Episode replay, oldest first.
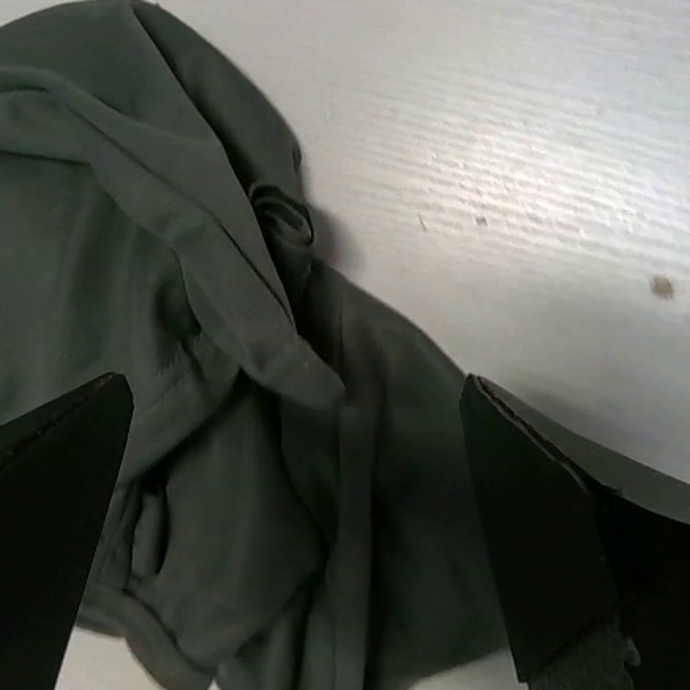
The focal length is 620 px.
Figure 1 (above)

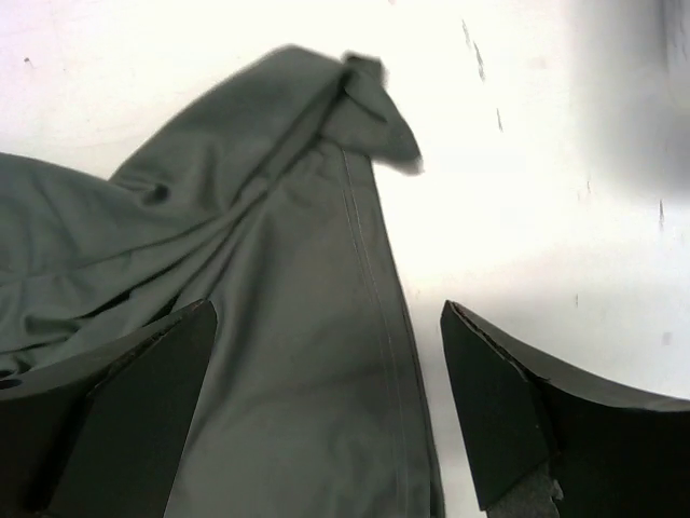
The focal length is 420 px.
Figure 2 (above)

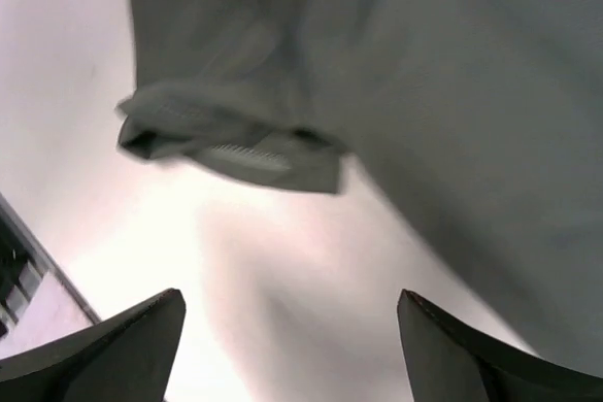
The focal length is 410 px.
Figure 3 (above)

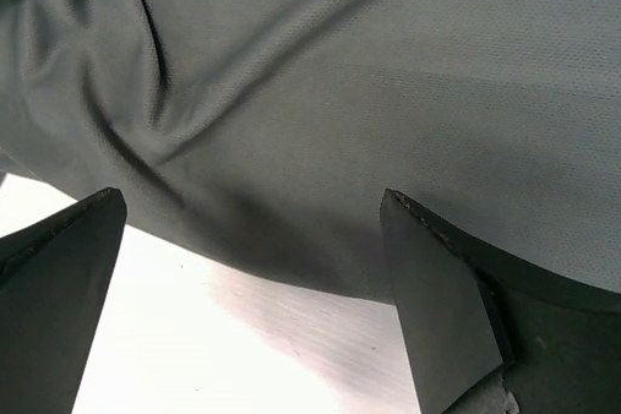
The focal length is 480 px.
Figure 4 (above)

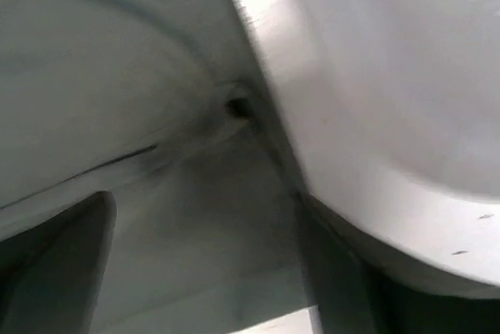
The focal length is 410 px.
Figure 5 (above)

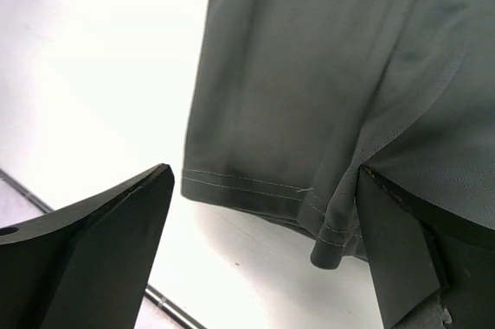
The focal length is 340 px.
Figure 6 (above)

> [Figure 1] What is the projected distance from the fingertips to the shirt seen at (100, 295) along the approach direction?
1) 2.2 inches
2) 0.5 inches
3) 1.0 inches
1
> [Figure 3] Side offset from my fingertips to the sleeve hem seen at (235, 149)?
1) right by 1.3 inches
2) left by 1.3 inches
2
